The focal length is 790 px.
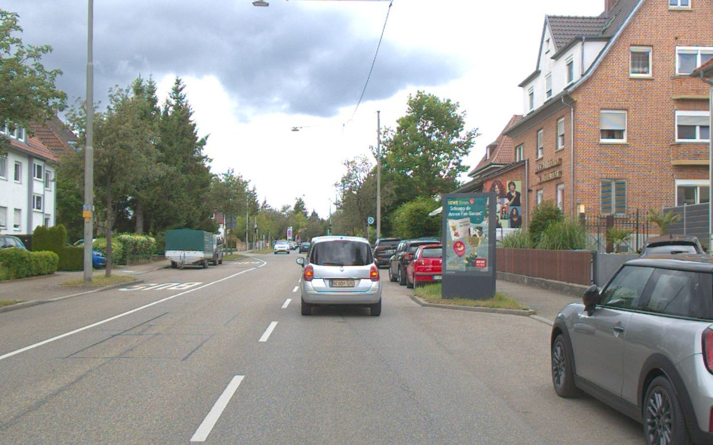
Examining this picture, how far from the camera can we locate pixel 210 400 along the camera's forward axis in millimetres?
7429

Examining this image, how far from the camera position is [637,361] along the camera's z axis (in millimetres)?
6192

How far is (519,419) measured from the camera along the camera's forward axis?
6896 millimetres

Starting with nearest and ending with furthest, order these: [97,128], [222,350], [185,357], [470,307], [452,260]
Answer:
[185,357] < [222,350] < [470,307] < [452,260] < [97,128]

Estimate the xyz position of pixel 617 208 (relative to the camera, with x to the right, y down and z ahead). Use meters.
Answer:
(12.07, -0.60, 36.79)

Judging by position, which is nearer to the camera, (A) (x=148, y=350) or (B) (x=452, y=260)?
(A) (x=148, y=350)

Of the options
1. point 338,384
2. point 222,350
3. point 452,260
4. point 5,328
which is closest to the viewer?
point 338,384

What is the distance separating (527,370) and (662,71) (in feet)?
103

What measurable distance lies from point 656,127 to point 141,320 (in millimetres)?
29033

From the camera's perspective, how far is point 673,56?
37158 millimetres

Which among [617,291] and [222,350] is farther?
[222,350]

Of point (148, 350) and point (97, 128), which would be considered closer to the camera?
point (148, 350)

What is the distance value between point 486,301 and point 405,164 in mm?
47176

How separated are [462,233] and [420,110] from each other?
49463 mm

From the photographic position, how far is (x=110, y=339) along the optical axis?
11.9 meters

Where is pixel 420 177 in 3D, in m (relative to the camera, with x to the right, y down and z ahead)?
(5.22, -3.48, 64.62)

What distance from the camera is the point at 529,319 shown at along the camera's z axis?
16003 mm

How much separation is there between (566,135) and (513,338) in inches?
1071

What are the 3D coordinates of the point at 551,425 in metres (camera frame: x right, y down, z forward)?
(1.65, 1.63, 6.70)

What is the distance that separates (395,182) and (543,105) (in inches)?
881

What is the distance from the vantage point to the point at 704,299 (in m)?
5.48

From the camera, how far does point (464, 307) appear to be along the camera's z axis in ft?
59.6

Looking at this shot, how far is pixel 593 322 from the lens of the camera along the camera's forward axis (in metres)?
7.17
